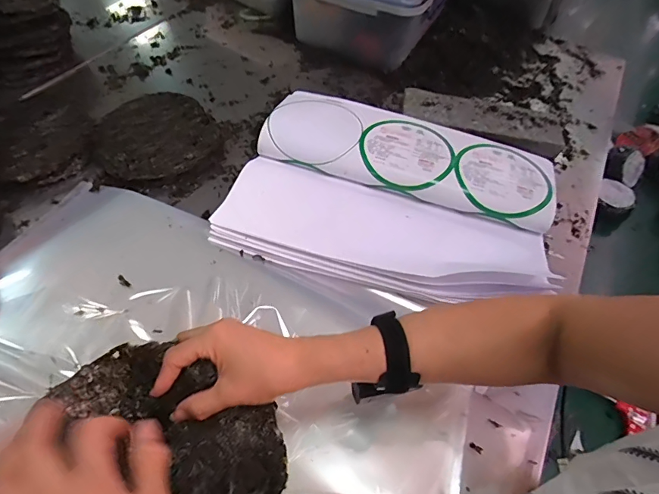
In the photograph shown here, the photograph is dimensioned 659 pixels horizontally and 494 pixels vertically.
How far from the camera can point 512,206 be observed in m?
0.680

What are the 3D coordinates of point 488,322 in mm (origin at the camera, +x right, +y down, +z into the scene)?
(138, 65, 364)

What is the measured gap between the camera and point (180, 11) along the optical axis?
3.324 feet

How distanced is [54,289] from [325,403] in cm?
37.0

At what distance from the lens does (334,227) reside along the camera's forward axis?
654 millimetres

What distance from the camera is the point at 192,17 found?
100.3 cm

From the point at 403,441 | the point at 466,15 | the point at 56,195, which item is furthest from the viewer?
the point at 466,15

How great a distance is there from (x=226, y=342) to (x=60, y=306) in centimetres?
27.8

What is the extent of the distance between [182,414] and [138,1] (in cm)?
103.6

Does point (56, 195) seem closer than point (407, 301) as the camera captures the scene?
No

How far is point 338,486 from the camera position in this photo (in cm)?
45.3

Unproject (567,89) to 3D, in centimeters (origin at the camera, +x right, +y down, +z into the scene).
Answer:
(57.1, -37.8, 101.0)

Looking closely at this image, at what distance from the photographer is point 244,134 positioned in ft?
2.518

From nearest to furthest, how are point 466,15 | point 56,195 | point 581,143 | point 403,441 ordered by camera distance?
point 403,441 < point 56,195 < point 581,143 < point 466,15

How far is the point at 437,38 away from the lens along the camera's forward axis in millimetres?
941

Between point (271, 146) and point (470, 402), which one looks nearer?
point (470, 402)

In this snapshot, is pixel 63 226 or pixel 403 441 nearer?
pixel 403 441

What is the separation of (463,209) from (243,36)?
0.656 meters

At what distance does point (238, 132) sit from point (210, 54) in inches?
10.64

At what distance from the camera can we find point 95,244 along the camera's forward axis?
1.910 feet

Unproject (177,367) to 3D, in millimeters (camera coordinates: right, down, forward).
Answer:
(-130, 103, 360)

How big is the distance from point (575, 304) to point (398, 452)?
0.250m

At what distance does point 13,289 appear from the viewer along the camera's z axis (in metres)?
0.536
